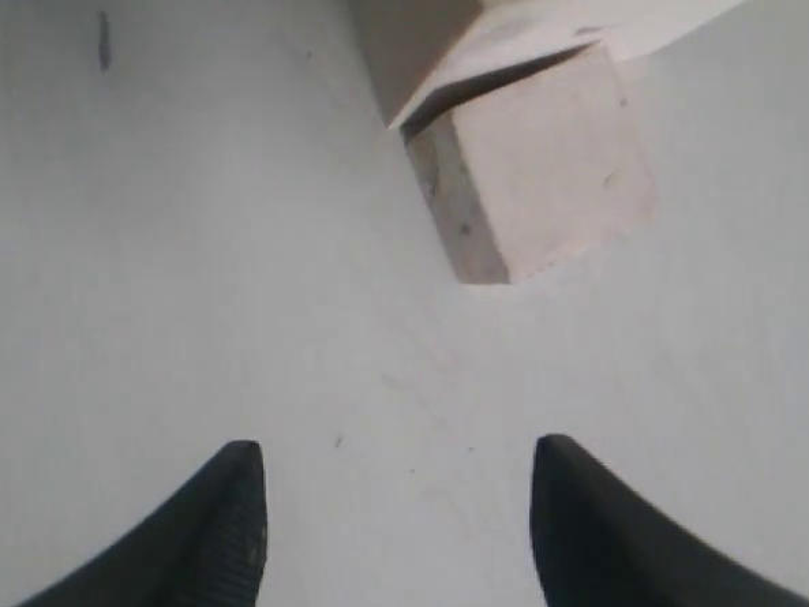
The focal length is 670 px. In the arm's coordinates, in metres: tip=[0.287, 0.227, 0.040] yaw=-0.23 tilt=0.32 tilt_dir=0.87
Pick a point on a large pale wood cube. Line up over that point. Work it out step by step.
Large pale wood cube: pixel (424, 47)
Where the gripper would land: (359, 409)
Offset right in the image ≈ 0.006 m
Offset up in the image ≈ 0.083 m
Image right, in the arm's axes = (cos(yaw), sin(yaw)) = (cos(-0.23), sin(-0.23)) = (0.974, -0.228)
Image up, in the arm's axes = (-sin(yaw), cos(yaw)) = (0.228, 0.974)
Move = offset right * image right + offset up * image up = 0.006 * (0.974, -0.228) + 0.083 * (0.228, 0.974) = (0.025, 0.079) m
New position = tip + move = (0.287, 0.227) + (0.025, 0.079) = (0.312, 0.306) m
Distance to move = sqrt(0.025^2 + 0.079^2) = 0.083 m
Lined up before the move (within 0.02 m)? 0.083 >= 0.02, so no
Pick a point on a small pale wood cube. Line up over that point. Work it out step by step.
Small pale wood cube: pixel (534, 171)
Where the gripper would land: (359, 409)
Offset right in the image ≈ 0.032 m
Offset up in the image ≈ 0.060 m
Image right, in the arm's axes = (cos(yaw), sin(yaw)) = (cos(-0.23), sin(-0.23)) = (0.974, -0.228)
Image up, in the arm's axes = (-sin(yaw), cos(yaw)) = (0.228, 0.974)
Move = offset right * image right + offset up * image up = 0.032 * (0.974, -0.228) + 0.060 * (0.228, 0.974) = (0.045, 0.051) m
New position = tip + move = (0.287, 0.227) + (0.045, 0.051) = (0.332, 0.278) m
Distance to move = sqrt(0.045^2 + 0.051^2) = 0.068 m
Lined up before the move (within 0.02 m)? 0.068 >= 0.02, so no
